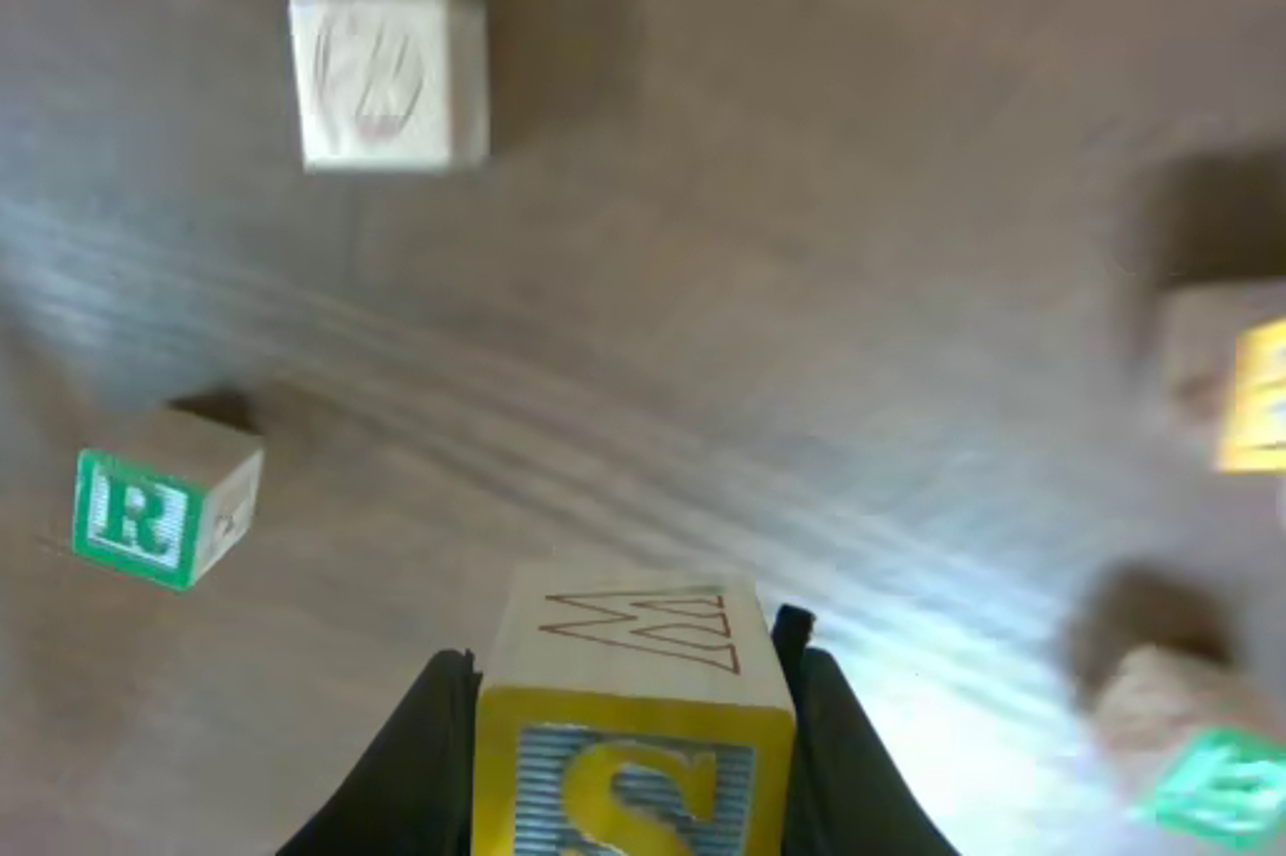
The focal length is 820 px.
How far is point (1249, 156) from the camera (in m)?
0.166
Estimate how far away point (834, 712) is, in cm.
7.3
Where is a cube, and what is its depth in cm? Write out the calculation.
Position in the image: (163, 491)
Edges: (78, 467), (249, 524)
Size in pixels = √((249 - 78)² + (524 - 467)²) = 180 px
Actual size ≈ 4.2 cm
Distance = focal length × actual size / size in pixels = 820 × 4.2 / 180 = 19.1 cm
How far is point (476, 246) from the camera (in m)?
0.189
